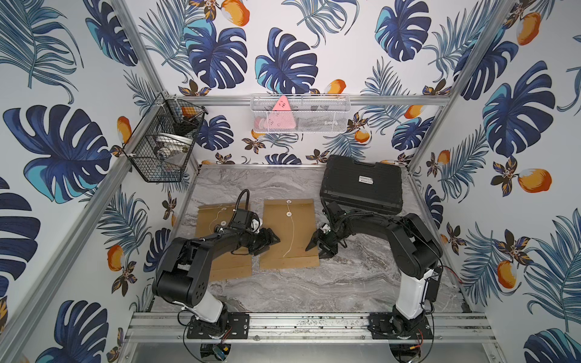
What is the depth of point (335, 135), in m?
1.127
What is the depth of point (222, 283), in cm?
85.5
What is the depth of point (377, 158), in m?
1.259
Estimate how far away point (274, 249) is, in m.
0.959
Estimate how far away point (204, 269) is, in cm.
47.5
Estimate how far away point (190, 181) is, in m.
1.237
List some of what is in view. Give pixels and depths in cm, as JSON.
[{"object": "black plastic tool case", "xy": [378, 185], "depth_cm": 107.1}]
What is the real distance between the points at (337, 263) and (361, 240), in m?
0.153
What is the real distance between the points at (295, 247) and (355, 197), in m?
0.352
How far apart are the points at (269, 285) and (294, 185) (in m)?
0.508
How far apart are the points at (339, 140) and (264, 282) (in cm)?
75.9
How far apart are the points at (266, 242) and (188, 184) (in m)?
0.643
